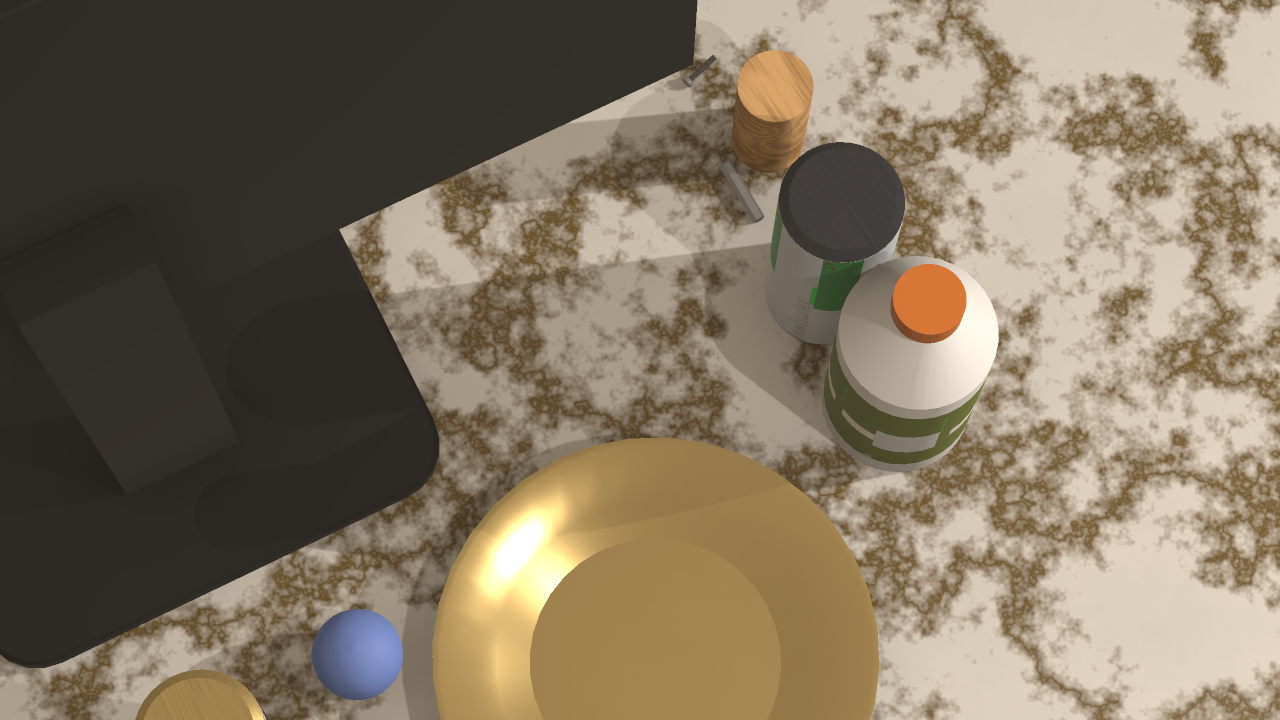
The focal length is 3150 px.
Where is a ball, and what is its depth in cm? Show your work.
Position in the image: (357, 654)
Opposite edges: (312, 654), (402, 654)
Span in pixels = 402 - 312 = 90 px
Actual span ≈ 3.9 cm
Distance = focal length · actual span / span in pixels = 3150 · 3.9 / 90 = 136.5 cm
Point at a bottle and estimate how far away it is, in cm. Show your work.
Position in the image: (908, 362)
Opposite edges: (835, 334), (979, 392)
Span in pixels = √((979 - 835)² + (392 - 334)²) = 155 px
Actual span ≈ 6.5 cm
Distance = focal length · actual span / span in pixels = 3150 · 6.5 / 155 = 132.1 cm
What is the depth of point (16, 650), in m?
1.388
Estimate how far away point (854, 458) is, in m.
1.425
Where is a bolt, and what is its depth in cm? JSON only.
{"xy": [698, 72], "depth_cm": 147.0}
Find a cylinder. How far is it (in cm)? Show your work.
Position in the image: (771, 111)
Opposite edges: (735, 107), (808, 115)
Span in pixels = √((808 - 735)² + (115 - 107)²) = 73 px
Actual span ≈ 3.2 cm
Distance = focal length · actual span / span in pixels = 3150 · 3.2 / 73 = 138.1 cm
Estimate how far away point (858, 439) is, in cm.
139.2
